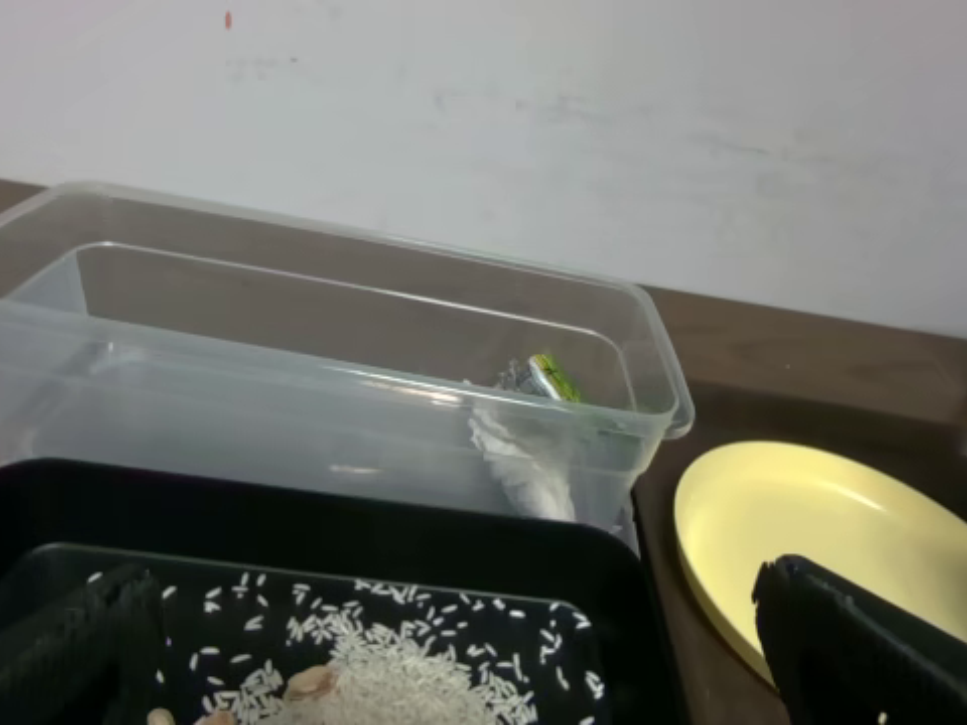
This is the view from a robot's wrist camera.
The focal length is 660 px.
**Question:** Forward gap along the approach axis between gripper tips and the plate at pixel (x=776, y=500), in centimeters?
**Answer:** About 23.2 centimeters, forward only.

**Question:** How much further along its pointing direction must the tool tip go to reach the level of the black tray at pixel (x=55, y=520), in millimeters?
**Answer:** I'd say 141 millimeters.

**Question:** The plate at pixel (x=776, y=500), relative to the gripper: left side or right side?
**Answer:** Pretty sure it's right.

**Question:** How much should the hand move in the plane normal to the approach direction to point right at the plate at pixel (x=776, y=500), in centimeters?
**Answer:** In the tool frame, pointing the fingers straight at the plate at pixel (x=776, y=500) calls for a shift of 18.5 centimeters to the right and 16.4 centimeters down.

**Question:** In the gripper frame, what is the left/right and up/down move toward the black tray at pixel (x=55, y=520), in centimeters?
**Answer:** Shift 16.6 centimeters to the left and 10.4 centimeters down.

